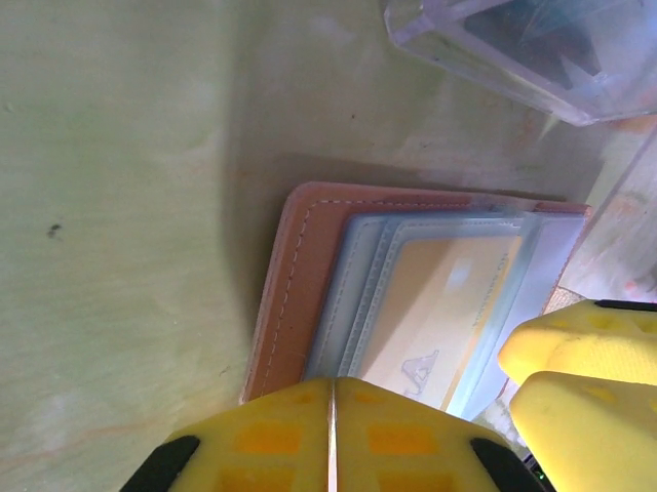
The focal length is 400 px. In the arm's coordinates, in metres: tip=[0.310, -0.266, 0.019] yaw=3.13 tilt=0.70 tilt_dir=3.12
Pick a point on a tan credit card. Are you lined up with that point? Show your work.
Tan credit card: pixel (446, 281)
Where the gripper would land, going straight down: (333, 371)
Offset right in the picture ≈ 0.033 m
Offset up in the picture ≈ 0.014 m
Picture right, in the arm's axes = (cos(yaw), sin(yaw)) = (cos(3.13), sin(3.13)) = (-1.000, 0.012)
Picture up, in the arm's axes = (-sin(yaw), cos(yaw)) = (-0.012, -1.000)
Move = offset right × picture right + offset up × picture up = 0.033 × (-1.000, 0.012) + 0.014 × (-0.012, -1.000) = (-0.033, -0.014) m
New position = tip + move = (0.310, -0.266) + (-0.033, -0.014) = (0.277, -0.280) m
Length of the move = √((-0.033)² + (-0.014)²) = 0.036 m
Lined up (within 0.02 m)? 0.036 ≥ 0.02, so no
